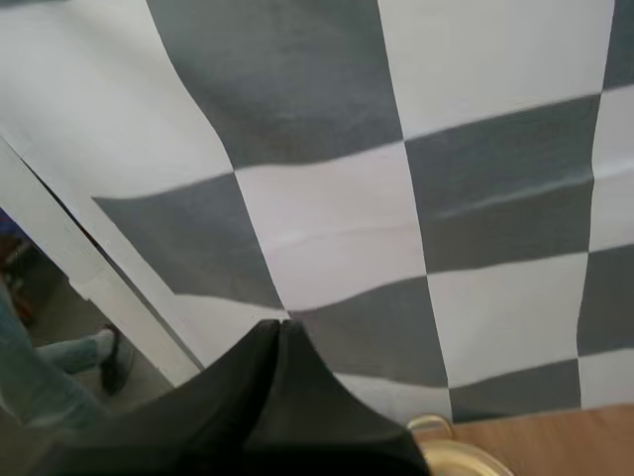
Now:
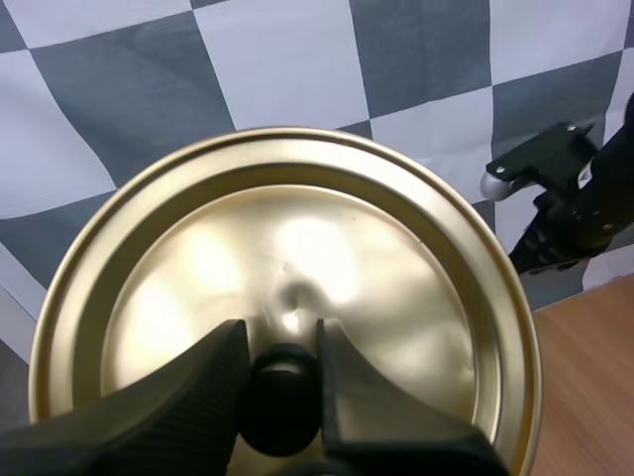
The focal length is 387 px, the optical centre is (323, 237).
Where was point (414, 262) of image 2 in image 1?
out of view
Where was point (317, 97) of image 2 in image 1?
[522, 54]
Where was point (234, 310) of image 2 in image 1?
out of view
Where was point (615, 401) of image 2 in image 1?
out of view
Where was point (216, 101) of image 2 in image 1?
[371, 57]
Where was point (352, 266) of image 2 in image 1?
out of view
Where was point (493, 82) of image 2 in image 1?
out of view
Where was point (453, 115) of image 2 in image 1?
out of view
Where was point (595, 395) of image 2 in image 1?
out of view
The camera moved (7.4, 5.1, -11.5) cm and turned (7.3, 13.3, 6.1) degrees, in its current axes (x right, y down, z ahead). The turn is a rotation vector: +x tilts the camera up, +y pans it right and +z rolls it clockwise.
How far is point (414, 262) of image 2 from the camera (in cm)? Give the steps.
In image 1: out of view, so can't triangulate
Depth by eye ≈ 15.3 cm
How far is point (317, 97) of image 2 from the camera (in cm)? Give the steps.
In image 1: (522, 54)
Lens distortion: small
With the camera's turn undone = (522, 54) rotated by (-7.3, -13.3, -6.1) degrees = (397, 110)
Shift in x = 397 - 317 = 80 px
Pixels from centre = 397 - 323 = 74 px
Depth = (focal length * move right - pixels from centre * move ahead) / shift = (387 * 7.4 - 74 * (-11.5)) / 80 = (2863.8 - (-851)) / 80 = 3714.8 / 80 = 46.4 cm
